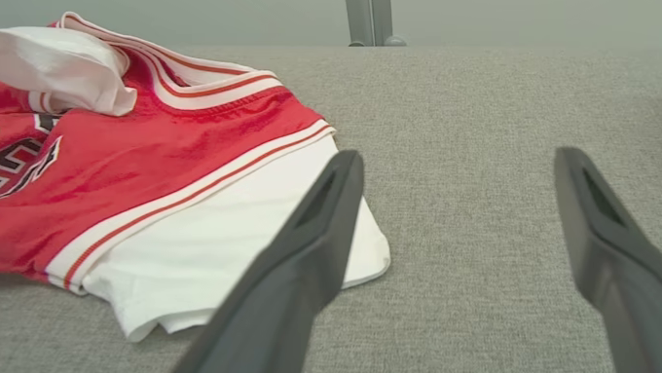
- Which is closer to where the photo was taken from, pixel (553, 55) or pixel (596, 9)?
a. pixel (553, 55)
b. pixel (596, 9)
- a. pixel (553, 55)
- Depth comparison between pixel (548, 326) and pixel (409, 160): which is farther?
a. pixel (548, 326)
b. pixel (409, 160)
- b. pixel (409, 160)
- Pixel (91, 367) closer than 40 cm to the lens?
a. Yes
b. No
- a. Yes
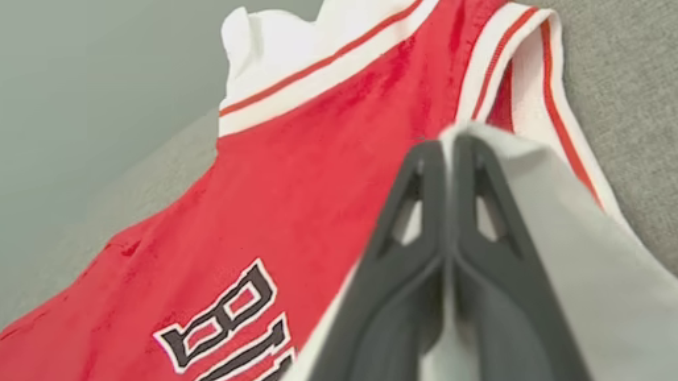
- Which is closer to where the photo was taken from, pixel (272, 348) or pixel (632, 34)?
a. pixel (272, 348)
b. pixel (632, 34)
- b. pixel (632, 34)
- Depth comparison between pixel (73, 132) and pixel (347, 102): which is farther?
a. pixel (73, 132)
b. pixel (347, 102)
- a. pixel (73, 132)
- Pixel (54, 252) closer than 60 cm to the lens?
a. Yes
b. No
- a. Yes
